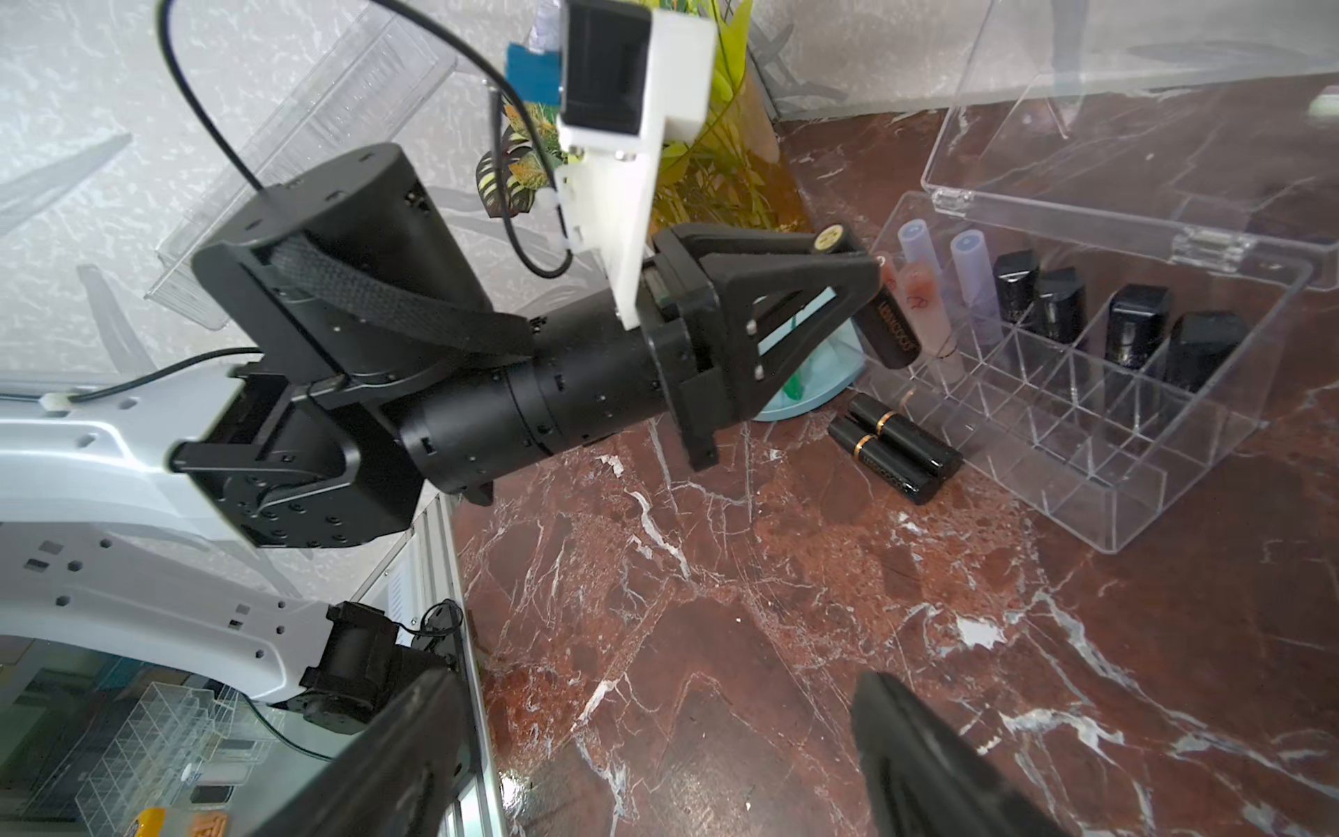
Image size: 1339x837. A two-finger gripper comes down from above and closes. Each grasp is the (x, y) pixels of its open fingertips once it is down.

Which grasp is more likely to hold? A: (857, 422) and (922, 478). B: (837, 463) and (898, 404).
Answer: B

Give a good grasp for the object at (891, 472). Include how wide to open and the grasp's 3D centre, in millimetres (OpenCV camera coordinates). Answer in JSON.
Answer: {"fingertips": [[859, 483], [923, 416]], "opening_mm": 60, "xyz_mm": [162, 18, 321]}

